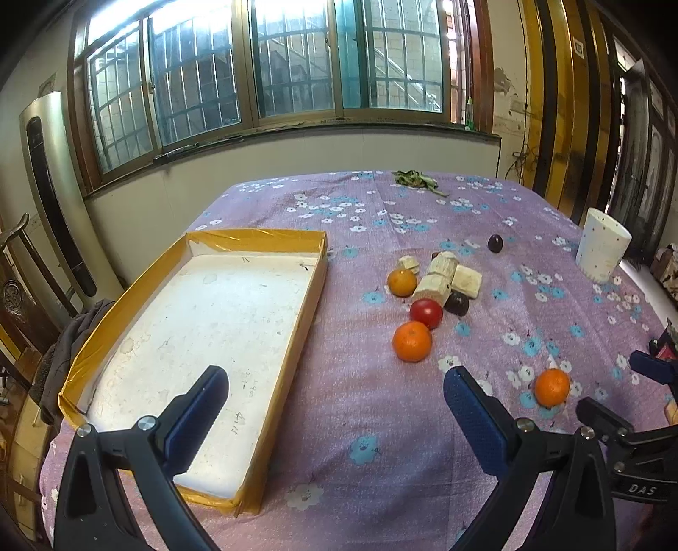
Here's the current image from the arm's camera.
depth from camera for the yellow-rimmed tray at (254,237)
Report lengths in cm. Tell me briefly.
Close to 35 cm.
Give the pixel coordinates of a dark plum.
(457,303)
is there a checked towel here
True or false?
false
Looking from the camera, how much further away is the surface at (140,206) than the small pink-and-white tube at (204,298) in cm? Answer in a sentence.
I can't see the small pink-and-white tube here.
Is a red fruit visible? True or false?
true
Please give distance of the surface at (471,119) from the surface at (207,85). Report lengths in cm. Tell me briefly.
Around 154 cm.
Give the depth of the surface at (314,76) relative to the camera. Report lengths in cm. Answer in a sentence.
The depth is 104 cm.
